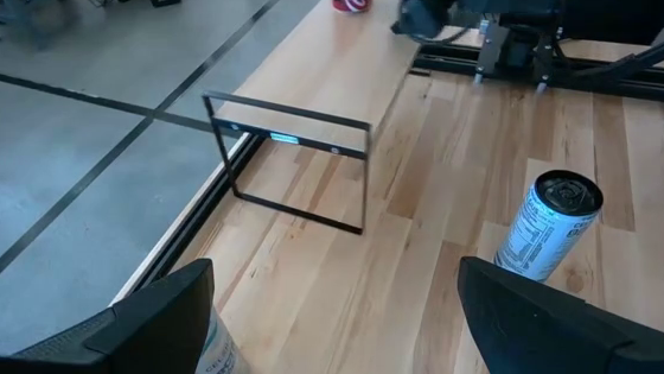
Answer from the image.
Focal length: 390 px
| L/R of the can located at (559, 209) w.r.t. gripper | Right. |
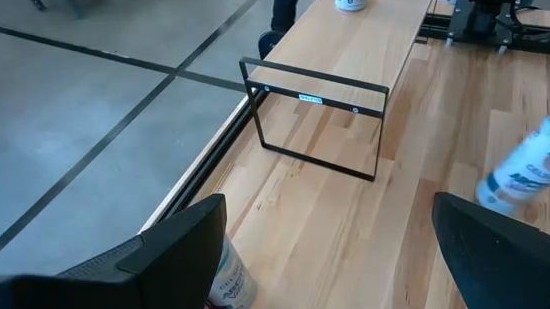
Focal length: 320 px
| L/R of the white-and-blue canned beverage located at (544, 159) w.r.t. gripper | Right. |
